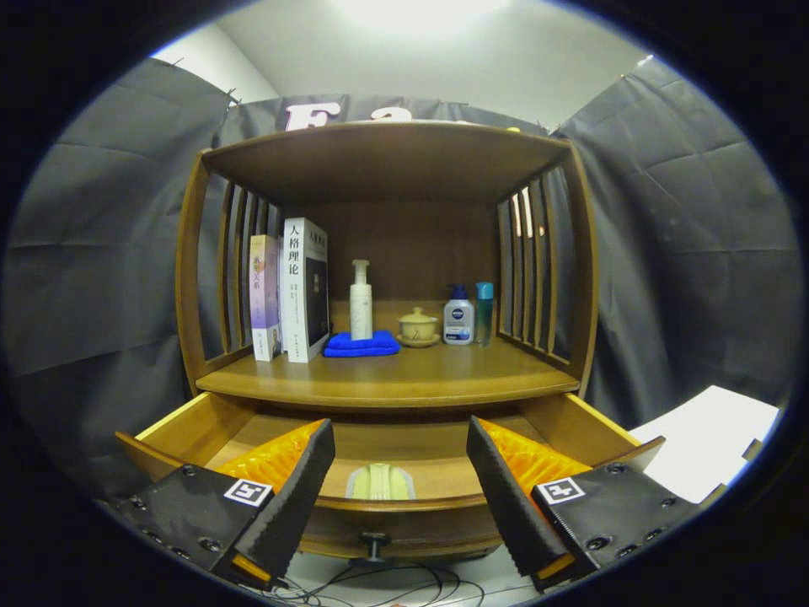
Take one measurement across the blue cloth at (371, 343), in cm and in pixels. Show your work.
True size: about 12.7 cm
Opposite edges: (326, 346), (397, 342)
Size in pixels = sqrt((397 - 326)^2 + (346 - 342)^2) = 71 px
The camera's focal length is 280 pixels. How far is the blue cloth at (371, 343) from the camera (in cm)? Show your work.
Depth = focal length * true size / size in pixels = 280 * 12.7 / 71 = 50.1 cm
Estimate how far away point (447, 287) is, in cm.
62.8
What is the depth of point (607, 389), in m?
0.798
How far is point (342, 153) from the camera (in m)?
0.336
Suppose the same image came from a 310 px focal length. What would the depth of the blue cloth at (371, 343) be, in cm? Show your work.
Depth = focal length * true size / size in pixels = 310 * 12.7 / 71 = 55.5 cm
